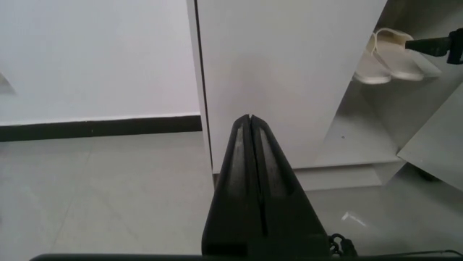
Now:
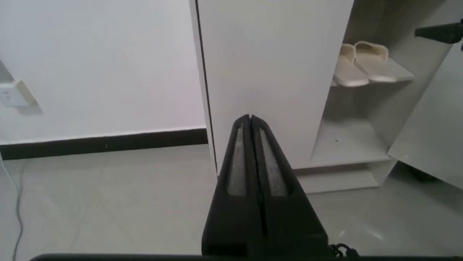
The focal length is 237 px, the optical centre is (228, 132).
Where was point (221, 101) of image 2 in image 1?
[218, 96]
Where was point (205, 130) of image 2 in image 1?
[199, 117]
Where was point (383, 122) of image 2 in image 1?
[396, 120]
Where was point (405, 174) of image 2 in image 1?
[412, 173]
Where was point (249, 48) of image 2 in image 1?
[256, 36]
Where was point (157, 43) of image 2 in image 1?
[145, 18]
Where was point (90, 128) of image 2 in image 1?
[72, 112]
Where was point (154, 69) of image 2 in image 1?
[142, 49]
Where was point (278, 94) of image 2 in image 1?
[286, 91]
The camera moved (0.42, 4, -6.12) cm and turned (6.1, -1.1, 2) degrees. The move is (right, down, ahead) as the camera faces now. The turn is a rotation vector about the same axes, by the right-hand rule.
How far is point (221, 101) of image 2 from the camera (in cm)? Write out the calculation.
Match in image 1: (218, 96)
Lens distortion: small
Corrected for the turn = (218, 96) rotated by (-6.1, 1.1, -2) degrees = (222, 122)
Parallax in y = 122 - 101 = 21 px
Pixels from centre = 122 - 132 = -10 px
Depth = (focal length · move down - pixels from centre · move ahead) / parallax = (237 · 4 - (-10) · (-6.12)) / 21 = (948 - 61.2) / 21 = 886.8 / 21 = 42.2 cm
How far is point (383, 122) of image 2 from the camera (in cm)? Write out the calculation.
Match in image 1: (396, 120)
Lens distortion: small
Corrected for the turn = (396, 120) rotated by (-6.1, 1.1, -2) degrees = (403, 139)
Parallax in x = 403 - 383 = 20 px
Pixels from centre = 403 - 228 = 175 px
Depth = (focal length · move right - pixels from centre · move ahead) / parallax = (237 · 0.42 - 175 · (-6.12)) / 20 = (99.54 - (-1071)) / 20 = 1170.54 / 20 = 58.5 cm
